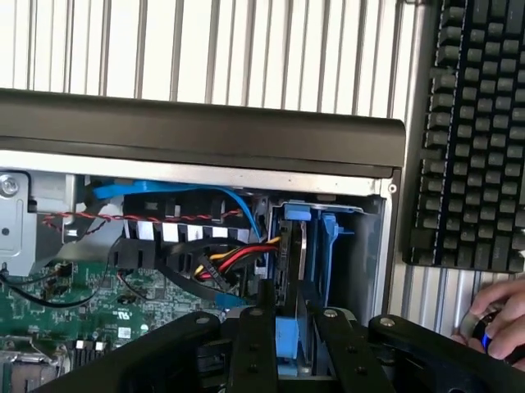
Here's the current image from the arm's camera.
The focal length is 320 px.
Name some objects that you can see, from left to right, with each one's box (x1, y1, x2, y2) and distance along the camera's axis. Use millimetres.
1. green circuit board: [0, 262, 221, 349]; 351 mm
2. black mechanical keyboard: [406, 0, 525, 273]; 332 mm

